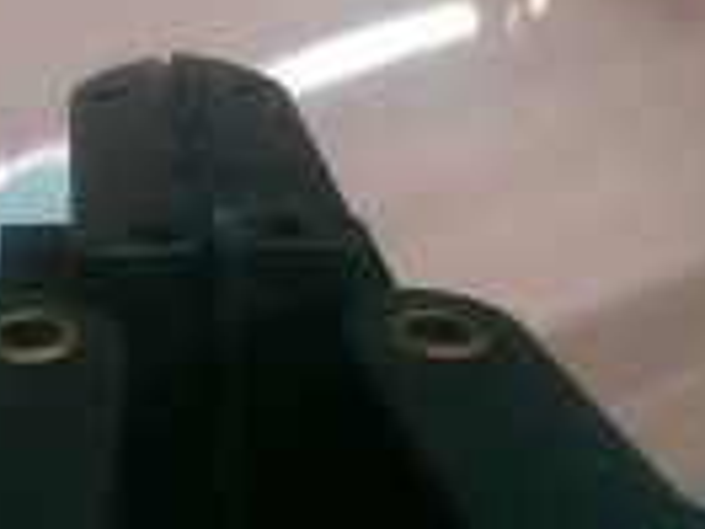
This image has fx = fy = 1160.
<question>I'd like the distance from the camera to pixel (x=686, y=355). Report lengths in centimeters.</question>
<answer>approximately 20.9 cm</answer>
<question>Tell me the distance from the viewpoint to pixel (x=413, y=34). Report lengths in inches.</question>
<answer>approximately 8.5 in</answer>
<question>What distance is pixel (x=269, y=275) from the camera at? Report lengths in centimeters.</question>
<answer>approximately 8.7 cm</answer>
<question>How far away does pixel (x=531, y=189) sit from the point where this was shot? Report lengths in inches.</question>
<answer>approximately 8.3 in</answer>
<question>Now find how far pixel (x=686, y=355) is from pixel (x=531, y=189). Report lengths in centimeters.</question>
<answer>approximately 3.7 cm</answer>
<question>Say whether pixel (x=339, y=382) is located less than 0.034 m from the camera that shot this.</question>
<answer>no</answer>
